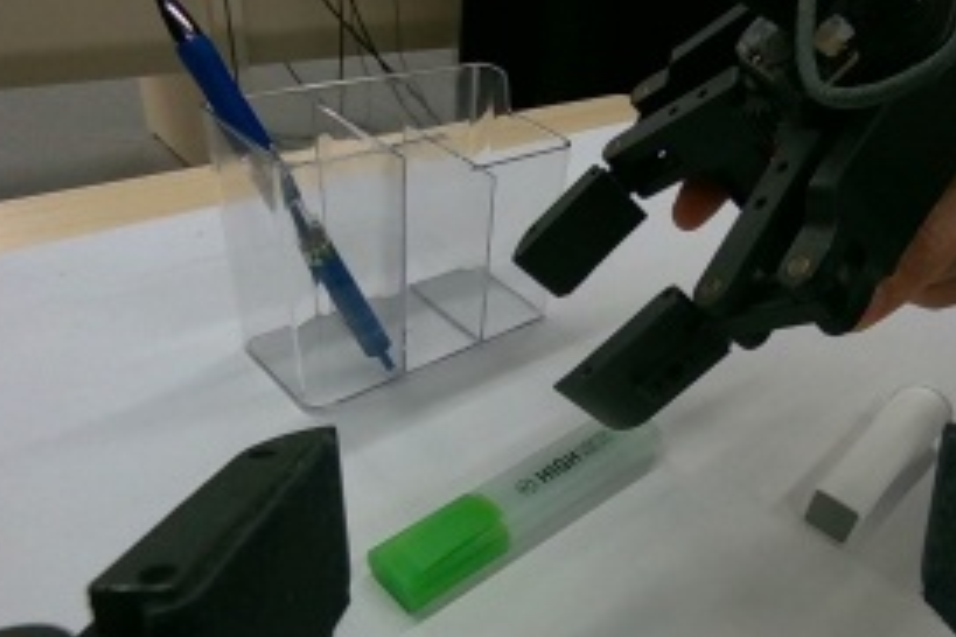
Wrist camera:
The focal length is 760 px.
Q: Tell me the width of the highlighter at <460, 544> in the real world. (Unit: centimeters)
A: Best guess: 2.8 centimeters.
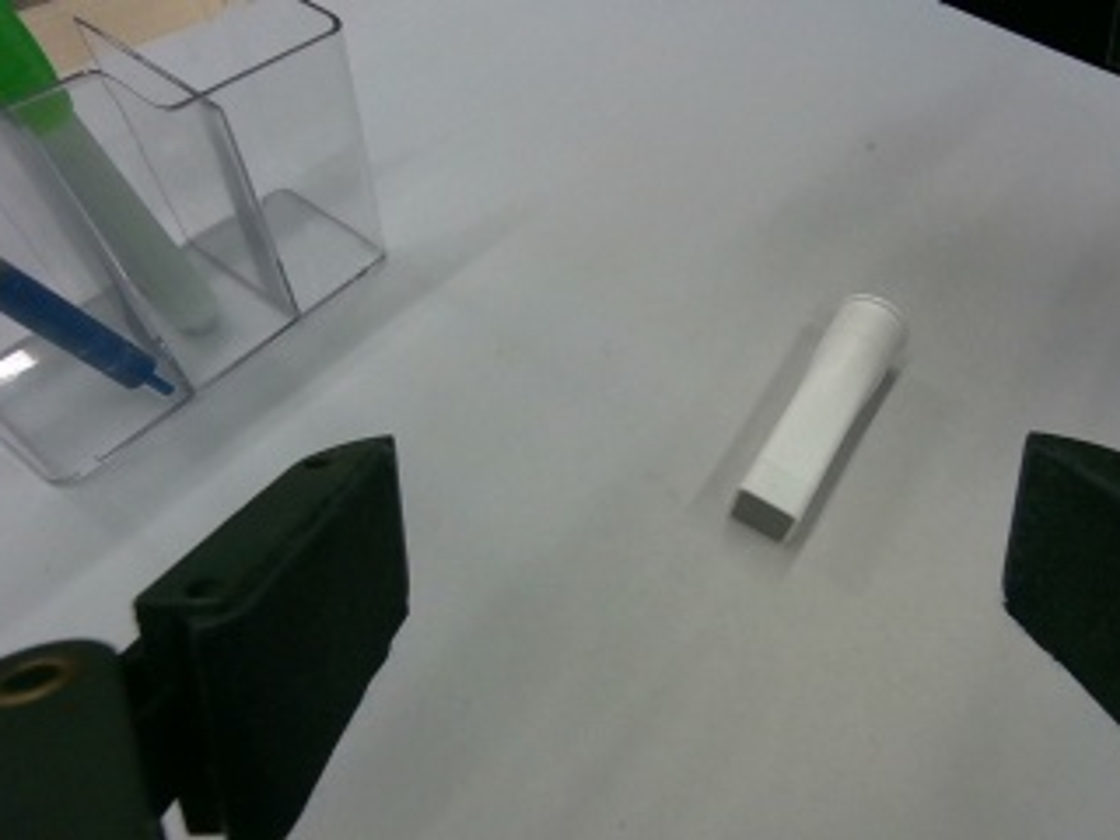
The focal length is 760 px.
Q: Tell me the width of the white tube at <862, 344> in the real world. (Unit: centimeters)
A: Best guess: 1.9 centimeters.
